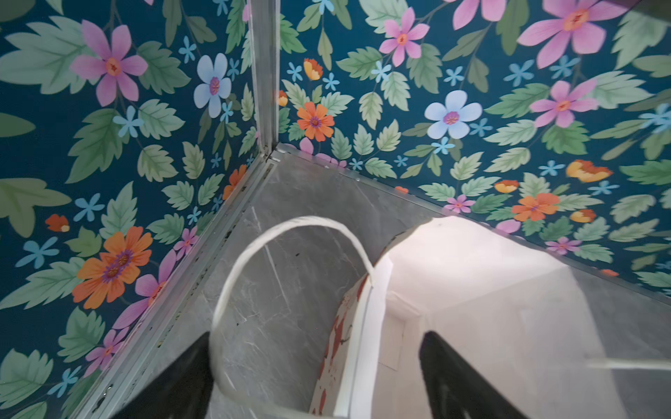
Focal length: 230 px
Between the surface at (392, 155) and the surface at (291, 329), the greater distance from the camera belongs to the surface at (392, 155).
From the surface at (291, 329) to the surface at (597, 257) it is 68.9 cm.
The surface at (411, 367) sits 35.1 cm from the camera.
